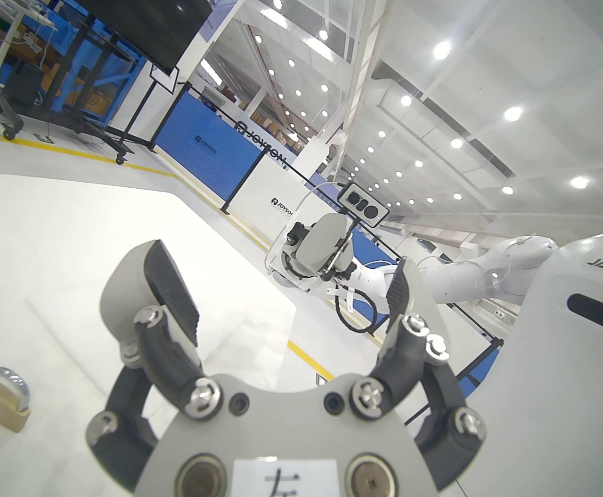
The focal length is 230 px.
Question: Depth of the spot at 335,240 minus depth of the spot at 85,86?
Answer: -1.6m

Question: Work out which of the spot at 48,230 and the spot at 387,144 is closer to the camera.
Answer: the spot at 48,230

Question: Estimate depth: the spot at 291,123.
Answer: 6.1m

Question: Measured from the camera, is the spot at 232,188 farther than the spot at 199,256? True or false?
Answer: true

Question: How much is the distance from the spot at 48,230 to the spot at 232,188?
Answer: 3.1m

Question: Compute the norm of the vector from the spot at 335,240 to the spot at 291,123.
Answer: 6.8m

